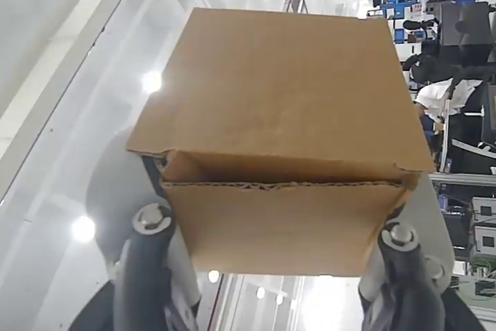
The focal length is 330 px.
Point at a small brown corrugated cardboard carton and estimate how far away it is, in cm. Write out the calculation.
Pixel: (283, 133)
Opposite edges: (130, 135), (428, 151)
Size in pixels = √((428 - 130)² + (151 - 135)²) = 298 px
Real size ≈ 8.3 cm
Depth = focal length · real size / size in pixels = 330 · 8.3 / 298 = 9.2 cm
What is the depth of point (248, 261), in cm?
12.7
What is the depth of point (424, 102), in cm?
332.4
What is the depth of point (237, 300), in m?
5.811
